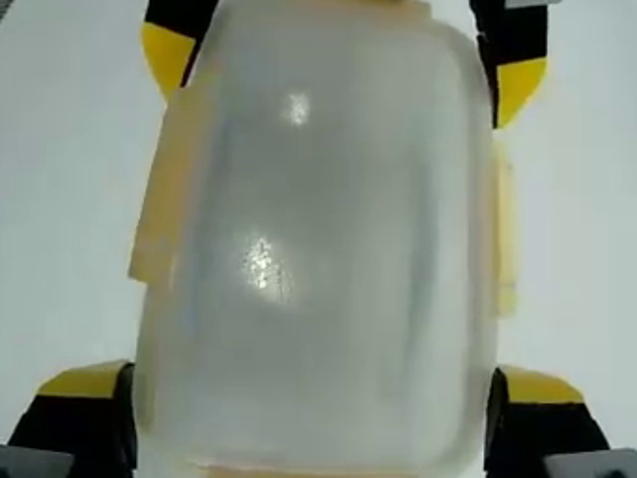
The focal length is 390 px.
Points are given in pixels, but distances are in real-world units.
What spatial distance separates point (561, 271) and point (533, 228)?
1.30 inches

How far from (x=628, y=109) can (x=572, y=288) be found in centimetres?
18.3

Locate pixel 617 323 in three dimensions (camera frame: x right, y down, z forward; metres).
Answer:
(0.200, 0.063, 0.206)

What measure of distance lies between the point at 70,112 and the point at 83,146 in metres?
0.026

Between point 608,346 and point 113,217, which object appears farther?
point 608,346

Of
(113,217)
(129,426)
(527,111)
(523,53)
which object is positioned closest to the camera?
(129,426)

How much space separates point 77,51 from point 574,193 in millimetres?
331

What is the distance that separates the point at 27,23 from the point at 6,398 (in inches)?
9.64

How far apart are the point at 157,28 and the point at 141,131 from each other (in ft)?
0.286

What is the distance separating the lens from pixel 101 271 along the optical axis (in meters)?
0.171

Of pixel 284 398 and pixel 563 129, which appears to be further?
pixel 563 129

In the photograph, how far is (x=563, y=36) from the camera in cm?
25.3

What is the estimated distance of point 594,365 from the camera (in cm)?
19.8

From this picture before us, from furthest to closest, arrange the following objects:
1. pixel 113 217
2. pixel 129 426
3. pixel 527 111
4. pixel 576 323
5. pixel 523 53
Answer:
pixel 527 111, pixel 576 323, pixel 113 217, pixel 523 53, pixel 129 426

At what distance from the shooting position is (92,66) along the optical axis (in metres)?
0.191

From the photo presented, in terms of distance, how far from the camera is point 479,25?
11.2 centimetres

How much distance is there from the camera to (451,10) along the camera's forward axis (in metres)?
0.236

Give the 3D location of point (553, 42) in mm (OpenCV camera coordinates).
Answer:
(193, -152, 249)

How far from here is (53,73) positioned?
0.612ft

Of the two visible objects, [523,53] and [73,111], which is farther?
[73,111]

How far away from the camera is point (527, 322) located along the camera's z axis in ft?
0.645

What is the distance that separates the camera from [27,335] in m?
0.158

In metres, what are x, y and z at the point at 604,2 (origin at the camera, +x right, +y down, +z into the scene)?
(0.315, -0.241, 0.285)
